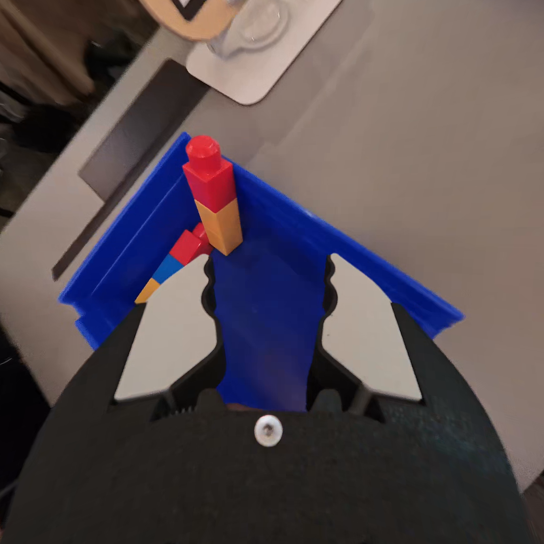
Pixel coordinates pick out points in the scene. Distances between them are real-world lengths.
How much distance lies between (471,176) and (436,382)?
0.287m

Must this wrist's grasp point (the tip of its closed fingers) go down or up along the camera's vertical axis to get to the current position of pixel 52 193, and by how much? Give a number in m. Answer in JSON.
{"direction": "up", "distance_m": 0.132}

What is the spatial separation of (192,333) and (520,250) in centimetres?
31.7

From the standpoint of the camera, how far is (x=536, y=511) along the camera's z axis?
1.327ft

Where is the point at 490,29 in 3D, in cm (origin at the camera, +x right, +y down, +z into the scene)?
(25.6, -28.4, 26.7)

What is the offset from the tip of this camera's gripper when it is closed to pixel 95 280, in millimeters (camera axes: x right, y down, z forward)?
(-192, 19, 106)

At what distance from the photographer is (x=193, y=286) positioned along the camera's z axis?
0.098 m

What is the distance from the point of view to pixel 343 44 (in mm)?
312

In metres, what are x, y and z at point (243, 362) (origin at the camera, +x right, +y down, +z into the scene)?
(-0.034, 0.109, 0.276)

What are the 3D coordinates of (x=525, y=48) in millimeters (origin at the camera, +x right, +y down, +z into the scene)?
(283, -249, 255)

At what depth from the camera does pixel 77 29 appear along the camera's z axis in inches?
39.16

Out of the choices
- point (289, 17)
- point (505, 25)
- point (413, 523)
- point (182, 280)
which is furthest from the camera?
point (289, 17)

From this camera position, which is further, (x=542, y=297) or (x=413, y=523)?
(x=542, y=297)

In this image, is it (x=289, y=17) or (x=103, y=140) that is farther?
(x=103, y=140)

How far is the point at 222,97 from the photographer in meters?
0.350

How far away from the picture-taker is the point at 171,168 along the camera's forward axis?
0.237 meters

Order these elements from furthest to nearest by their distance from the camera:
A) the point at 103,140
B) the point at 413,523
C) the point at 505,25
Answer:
the point at 103,140 > the point at 505,25 > the point at 413,523

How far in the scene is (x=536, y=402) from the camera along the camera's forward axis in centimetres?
20.8

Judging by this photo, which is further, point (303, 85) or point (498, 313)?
point (303, 85)

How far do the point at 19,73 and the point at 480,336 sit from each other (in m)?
1.659

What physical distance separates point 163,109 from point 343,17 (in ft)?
0.975

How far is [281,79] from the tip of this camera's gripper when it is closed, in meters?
0.326

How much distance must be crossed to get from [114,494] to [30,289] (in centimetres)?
51.1

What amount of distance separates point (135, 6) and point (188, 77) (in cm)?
119.2

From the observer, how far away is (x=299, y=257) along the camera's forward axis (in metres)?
0.281

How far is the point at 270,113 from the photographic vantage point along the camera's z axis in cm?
32.4

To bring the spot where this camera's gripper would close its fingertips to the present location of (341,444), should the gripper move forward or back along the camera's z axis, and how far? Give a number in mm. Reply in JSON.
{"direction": "back", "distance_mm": 96}
